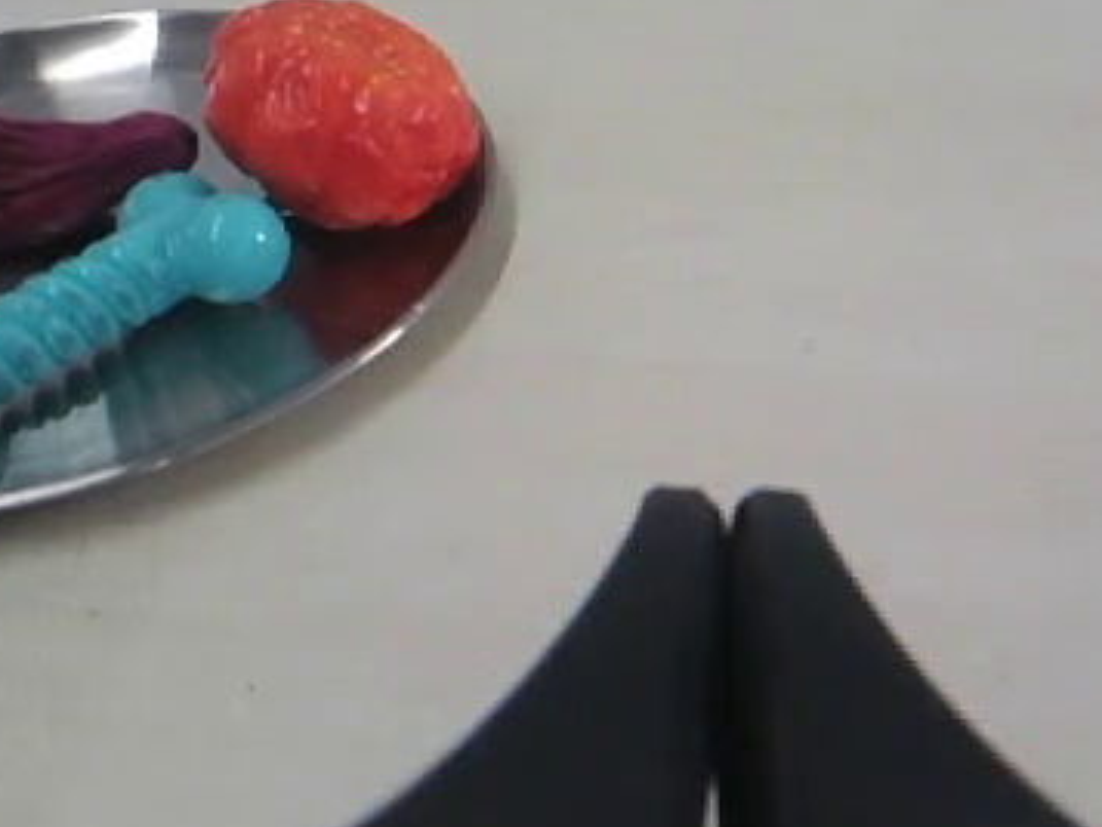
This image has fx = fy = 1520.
What's the distance from my viewpoint to the turquoise bone seen at column 23, row 334?
Answer: About 16.0 inches.
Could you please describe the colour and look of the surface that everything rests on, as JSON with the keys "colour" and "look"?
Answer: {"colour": "pale cream", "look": "plain and mostly smooth"}
Can I get the width of the knobbly orange ball seen at column 338, row 109?
Answer: About 3.3 inches.
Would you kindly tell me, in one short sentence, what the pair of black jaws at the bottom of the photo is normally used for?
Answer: They are normally used for gripping and picking up objects.
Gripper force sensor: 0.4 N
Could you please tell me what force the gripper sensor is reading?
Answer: 0.4 N
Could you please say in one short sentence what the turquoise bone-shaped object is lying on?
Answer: The turquoise bone-shaped object is lying on a shiny metal plate.
